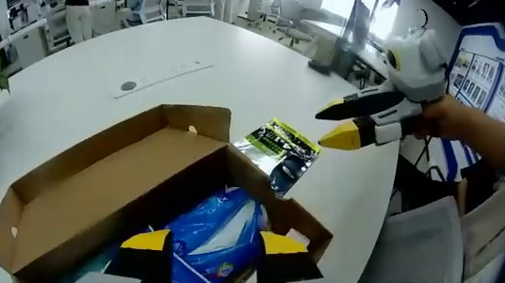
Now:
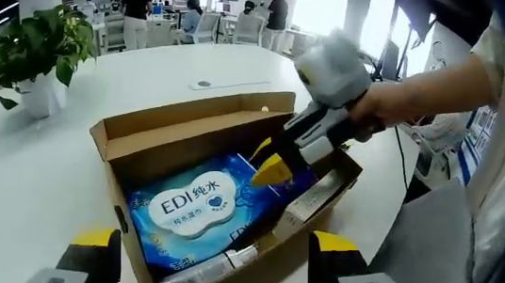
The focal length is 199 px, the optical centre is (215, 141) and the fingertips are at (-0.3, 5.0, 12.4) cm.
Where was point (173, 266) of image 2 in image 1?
out of view
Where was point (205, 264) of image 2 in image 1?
out of view
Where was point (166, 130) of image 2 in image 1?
[77, 183]
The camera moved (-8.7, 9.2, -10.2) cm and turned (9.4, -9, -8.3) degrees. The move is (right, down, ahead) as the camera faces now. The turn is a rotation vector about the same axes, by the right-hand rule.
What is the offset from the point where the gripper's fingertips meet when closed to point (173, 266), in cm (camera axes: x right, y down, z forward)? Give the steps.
Same point in image 1: out of view, so can't triangulate
Depth ≈ 16.8 cm
Right of the camera ≈ -4.2 cm
Down from the camera ≈ 12.6 cm
From the fingertips = (right, down, depth) − fingertips = (-4.2, 12.6, 16.8) − (-0.3, 5.0, 12.4) = (-3.9, 7.6, 4.4) cm
Between the fingers? no
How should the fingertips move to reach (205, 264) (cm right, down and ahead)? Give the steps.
Same point in image 1: out of view, so can't triangulate
Depth ≈ 17.4 cm
Right of the camera ≈ -1.0 cm
Down from the camera ≈ 12.5 cm
From the fingertips = (right, down, depth) − fingertips = (-1.0, 12.5, 17.4) − (-0.3, 5.0, 12.4) = (-0.7, 7.5, 5.0) cm
Between the fingers? no
